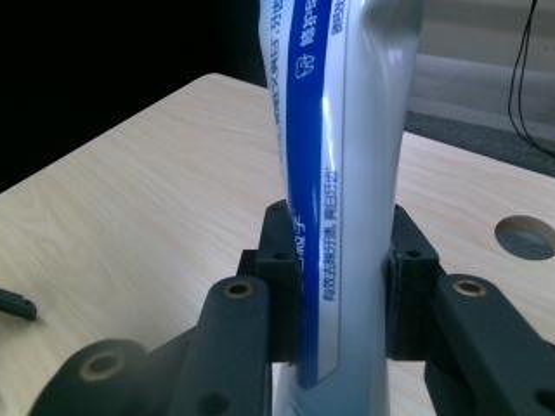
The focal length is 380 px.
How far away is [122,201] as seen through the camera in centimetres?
45.4

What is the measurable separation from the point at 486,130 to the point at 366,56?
5.030ft

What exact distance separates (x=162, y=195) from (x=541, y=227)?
1.280 ft

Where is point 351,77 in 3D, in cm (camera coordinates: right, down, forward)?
(1.5, -2.6, 7.5)

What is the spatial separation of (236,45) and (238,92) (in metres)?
1.005

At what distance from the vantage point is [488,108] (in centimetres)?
135.4

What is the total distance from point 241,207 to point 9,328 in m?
0.240

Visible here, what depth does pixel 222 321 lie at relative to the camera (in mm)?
64

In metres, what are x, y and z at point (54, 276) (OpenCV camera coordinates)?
(-0.224, 0.069, 0.391)

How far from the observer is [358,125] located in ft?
0.249

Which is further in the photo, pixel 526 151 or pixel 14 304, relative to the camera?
pixel 526 151

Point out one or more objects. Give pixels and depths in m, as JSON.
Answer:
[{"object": "tube", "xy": [347, 174], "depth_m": 0.077}]

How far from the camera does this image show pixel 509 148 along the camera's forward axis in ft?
4.219

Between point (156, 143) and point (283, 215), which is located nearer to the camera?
point (283, 215)

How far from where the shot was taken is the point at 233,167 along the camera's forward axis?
0.458 m

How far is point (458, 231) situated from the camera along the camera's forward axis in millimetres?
326

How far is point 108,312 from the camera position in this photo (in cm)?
34.3
